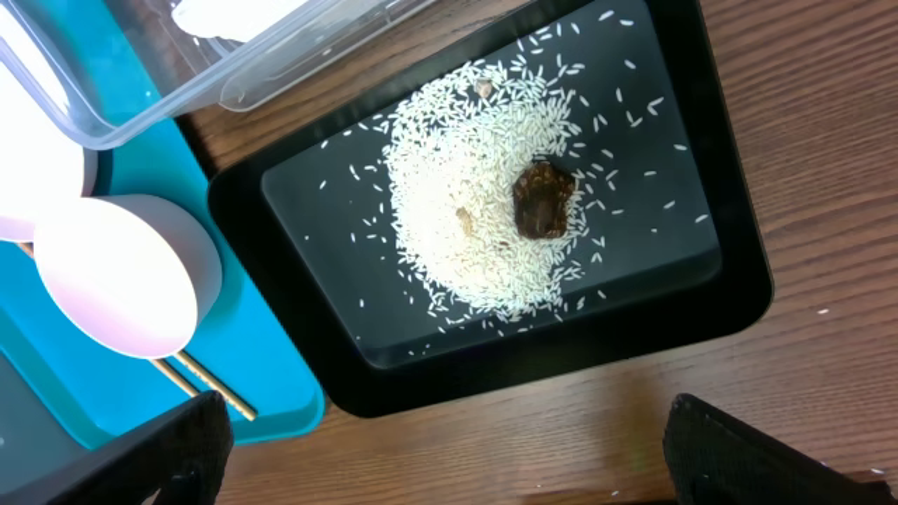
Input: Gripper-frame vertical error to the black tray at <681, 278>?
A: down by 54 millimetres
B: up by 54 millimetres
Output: A: down by 54 millimetres
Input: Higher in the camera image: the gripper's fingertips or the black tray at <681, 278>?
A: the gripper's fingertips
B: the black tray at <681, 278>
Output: B: the black tray at <681, 278>
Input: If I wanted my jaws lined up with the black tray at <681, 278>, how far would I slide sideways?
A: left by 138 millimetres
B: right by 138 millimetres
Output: B: right by 138 millimetres
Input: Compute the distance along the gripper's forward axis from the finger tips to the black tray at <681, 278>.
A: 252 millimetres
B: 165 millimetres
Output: B: 165 millimetres
